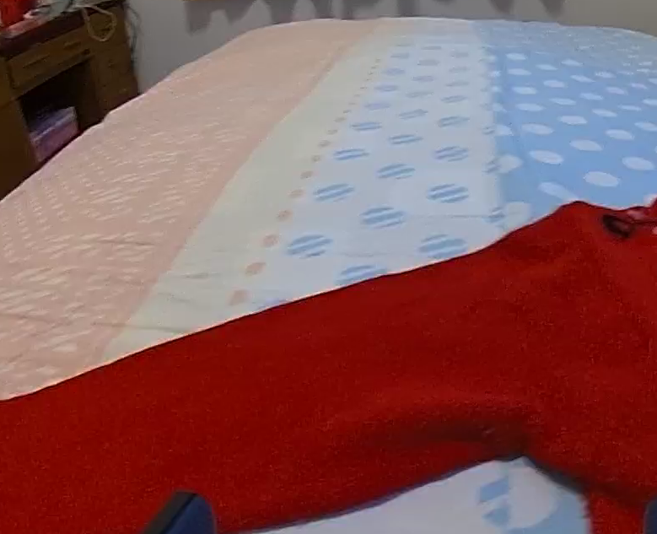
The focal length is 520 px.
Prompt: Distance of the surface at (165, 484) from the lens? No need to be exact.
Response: roughly 20 cm

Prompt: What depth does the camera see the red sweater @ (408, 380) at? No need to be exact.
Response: roughly 23 cm

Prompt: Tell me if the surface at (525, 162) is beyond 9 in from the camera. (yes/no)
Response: yes

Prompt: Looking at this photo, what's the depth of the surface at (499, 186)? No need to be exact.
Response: roughly 38 cm

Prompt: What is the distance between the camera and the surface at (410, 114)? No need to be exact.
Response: roughly 54 cm

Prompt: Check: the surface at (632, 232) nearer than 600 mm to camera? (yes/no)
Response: yes

